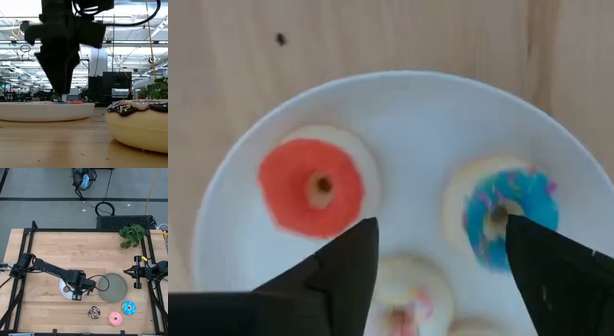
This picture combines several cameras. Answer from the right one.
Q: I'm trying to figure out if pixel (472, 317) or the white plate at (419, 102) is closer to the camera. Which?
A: the white plate at (419, 102)
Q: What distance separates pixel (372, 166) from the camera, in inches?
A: 5.2 inches
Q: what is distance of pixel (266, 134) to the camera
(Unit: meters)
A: 0.133 meters
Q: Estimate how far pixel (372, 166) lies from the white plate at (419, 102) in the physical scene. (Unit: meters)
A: 0.034 meters
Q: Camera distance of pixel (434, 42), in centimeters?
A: 13.6 centimeters
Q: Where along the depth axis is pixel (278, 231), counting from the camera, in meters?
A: 0.160 meters
